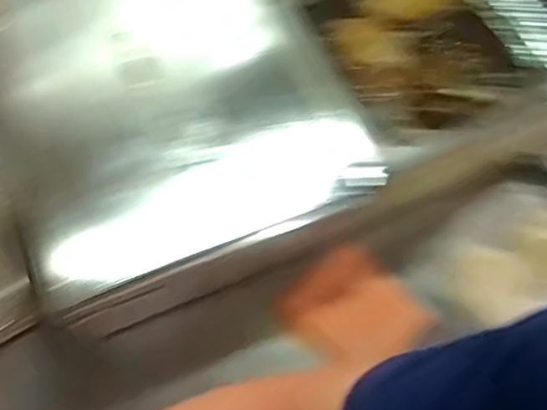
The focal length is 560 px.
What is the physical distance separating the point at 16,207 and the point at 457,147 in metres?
0.593

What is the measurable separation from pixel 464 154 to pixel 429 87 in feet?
0.531

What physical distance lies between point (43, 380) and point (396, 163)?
0.558 m

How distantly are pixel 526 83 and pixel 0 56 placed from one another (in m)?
0.801

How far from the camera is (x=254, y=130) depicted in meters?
0.668

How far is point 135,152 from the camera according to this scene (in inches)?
25.50

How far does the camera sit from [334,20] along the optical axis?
0.779m

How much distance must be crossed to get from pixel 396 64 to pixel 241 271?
0.345 m

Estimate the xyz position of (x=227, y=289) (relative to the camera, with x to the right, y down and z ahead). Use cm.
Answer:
(-6.4, 11.2, 76.3)

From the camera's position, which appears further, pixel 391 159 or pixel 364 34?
pixel 364 34

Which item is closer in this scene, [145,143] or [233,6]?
[145,143]

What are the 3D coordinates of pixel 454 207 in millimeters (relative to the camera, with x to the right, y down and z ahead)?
(220, -1, 729)

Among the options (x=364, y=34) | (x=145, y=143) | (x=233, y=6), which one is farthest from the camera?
(x=233, y=6)

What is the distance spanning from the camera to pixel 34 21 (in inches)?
34.05

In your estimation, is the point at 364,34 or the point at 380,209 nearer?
the point at 380,209

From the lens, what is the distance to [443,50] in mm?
749

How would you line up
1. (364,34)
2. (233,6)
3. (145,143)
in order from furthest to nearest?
1. (233,6)
2. (364,34)
3. (145,143)

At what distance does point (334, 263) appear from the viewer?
0.749 m

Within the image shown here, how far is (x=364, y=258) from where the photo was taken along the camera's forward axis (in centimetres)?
75.8

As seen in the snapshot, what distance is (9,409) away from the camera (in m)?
0.774

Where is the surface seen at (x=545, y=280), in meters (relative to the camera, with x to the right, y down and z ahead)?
(0.318, 0.085, 0.725)

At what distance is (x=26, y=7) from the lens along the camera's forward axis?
0.850 meters

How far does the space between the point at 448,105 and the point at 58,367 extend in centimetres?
63.1
